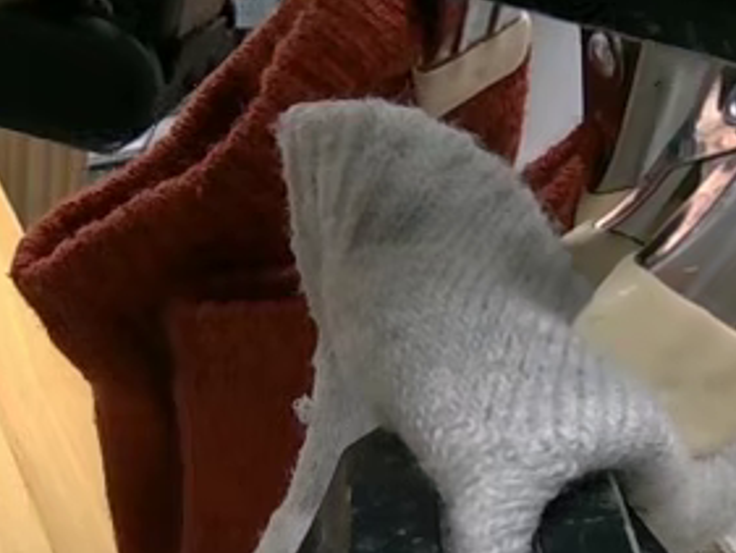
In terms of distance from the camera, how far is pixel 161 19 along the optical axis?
80mm

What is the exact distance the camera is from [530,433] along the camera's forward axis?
0.073 meters

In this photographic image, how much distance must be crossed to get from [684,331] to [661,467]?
0.049ft

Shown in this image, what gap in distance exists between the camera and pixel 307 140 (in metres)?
0.100

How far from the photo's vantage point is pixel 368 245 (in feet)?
0.311

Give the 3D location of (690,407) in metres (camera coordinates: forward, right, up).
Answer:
(0.084, 0.027, -0.011)

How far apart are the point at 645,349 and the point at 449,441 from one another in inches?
0.87

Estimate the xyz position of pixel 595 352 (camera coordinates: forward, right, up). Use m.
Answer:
(0.083, 0.018, -0.006)

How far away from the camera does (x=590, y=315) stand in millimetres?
86

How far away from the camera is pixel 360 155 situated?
9.6cm

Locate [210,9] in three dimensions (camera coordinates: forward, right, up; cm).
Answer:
(9.0, -1.4, 2.3)

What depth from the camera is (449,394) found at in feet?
0.255

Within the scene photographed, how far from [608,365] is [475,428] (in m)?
0.015

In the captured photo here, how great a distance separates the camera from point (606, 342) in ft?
0.278

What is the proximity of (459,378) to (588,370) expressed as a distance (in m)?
0.010

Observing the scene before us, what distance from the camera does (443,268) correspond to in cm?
9.0
